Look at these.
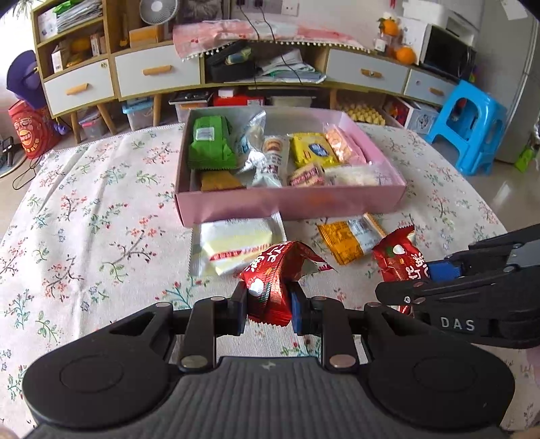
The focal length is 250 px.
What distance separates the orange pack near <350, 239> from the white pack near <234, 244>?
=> ~11.3 cm
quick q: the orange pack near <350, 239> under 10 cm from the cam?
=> no
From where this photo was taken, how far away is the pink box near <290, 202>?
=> ~24.1 cm
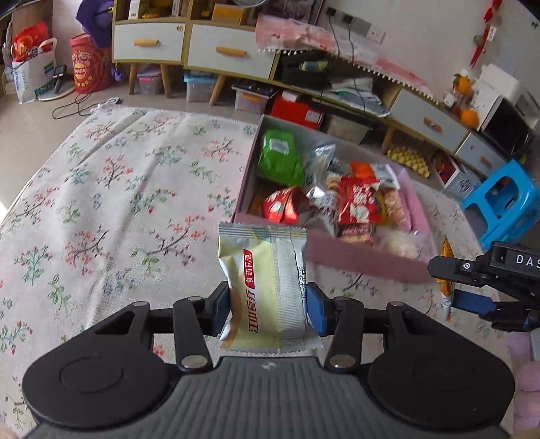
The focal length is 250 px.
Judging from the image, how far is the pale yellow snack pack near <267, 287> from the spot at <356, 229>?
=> ~16.0 cm
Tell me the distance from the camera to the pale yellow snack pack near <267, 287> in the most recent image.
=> ~13.6 cm
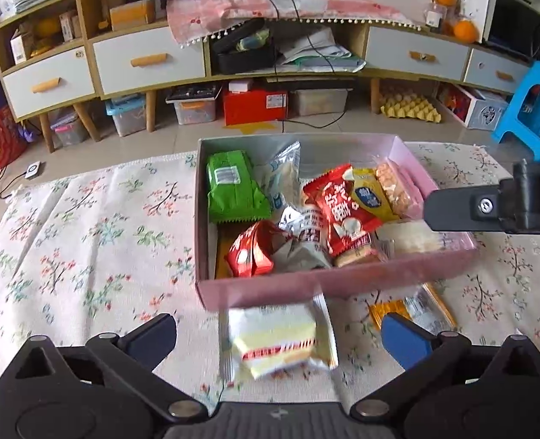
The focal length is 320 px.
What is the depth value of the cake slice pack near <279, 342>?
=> ~21.9 cm
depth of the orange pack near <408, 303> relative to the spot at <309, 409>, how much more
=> ~18.7 cm
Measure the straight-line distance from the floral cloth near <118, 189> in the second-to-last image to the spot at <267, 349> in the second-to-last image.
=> ~23.9 cm
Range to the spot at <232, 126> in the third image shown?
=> ~109.5 cm
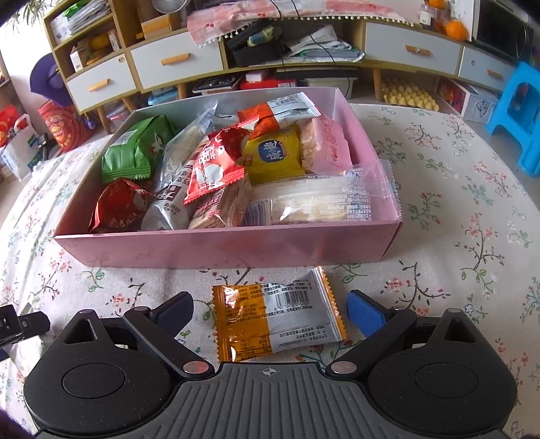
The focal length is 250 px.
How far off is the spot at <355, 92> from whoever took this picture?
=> ~96.4 cm
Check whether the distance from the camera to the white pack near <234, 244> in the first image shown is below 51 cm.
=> yes
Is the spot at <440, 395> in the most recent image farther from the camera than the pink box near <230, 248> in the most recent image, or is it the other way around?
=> the pink box near <230, 248> in the most recent image
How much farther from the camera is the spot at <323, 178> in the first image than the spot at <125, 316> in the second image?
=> 16.7 cm
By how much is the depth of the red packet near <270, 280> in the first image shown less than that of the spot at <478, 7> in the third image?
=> 70.1 cm
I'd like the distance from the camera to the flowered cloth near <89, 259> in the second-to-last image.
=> ~28.4 cm
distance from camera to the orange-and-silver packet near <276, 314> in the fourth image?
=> ~13.8 cm
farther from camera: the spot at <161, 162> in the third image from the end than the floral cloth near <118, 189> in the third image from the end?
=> yes
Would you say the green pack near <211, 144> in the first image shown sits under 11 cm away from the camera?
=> no
